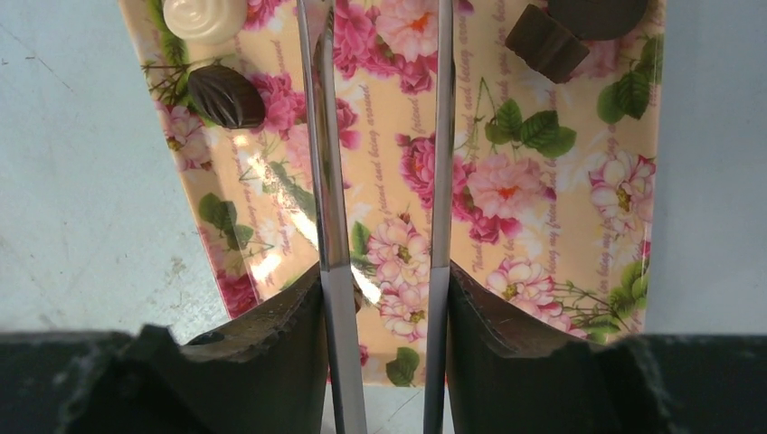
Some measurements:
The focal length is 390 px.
Query: A helper must lay a rope straight from the camera to one object. Which requires the shortest rope, the chocolate located at [227, 99] or the tweezers located at [353, 398]?
Result: the tweezers
Query: To keep a tool well away from the chocolate located at [227, 99], on which side of the tweezers located at [353, 398] should it wait, left or right in the image?
Result: right
Query: Sweeping sideways from the photo's centre, which direction gets you to the edge without ever passing the floral tray located at [557, 142], left or right?
Result: left
Query: Suppose you list the objects from nearest to farthest relative to the camera. Is the tweezers located at [353, 398] listed earlier than the chocolate located at [227, 99]?
Result: yes
Query: In a copy of this image mirrored left-to-right, is the tweezers located at [353, 398] to the left or right of the chocolate located at [227, 99]?
Result: left
